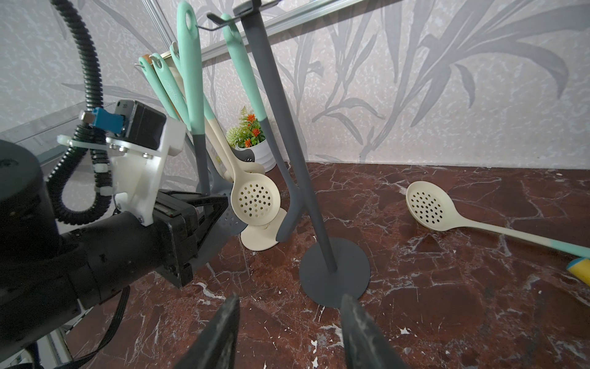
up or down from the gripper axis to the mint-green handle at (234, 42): Up.
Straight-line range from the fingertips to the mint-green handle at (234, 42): 225 mm.
